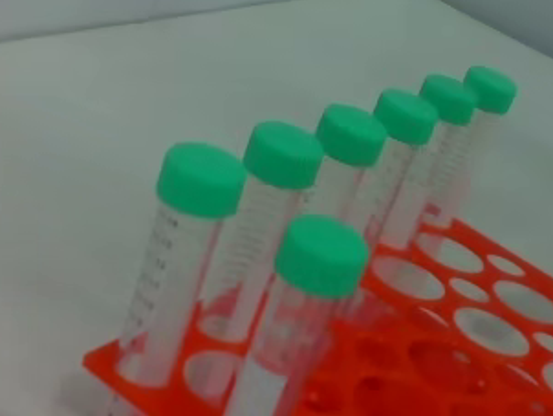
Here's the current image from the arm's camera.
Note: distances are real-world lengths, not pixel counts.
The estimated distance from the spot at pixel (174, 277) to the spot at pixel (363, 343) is 9.8cm.
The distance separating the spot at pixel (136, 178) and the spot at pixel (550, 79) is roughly 48.2cm.
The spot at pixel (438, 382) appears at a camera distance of 34.9cm.
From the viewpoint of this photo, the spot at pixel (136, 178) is 48.1cm away.
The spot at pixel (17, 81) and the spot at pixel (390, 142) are 24.4cm apart.
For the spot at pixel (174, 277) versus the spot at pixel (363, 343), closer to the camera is the spot at pixel (174, 277).
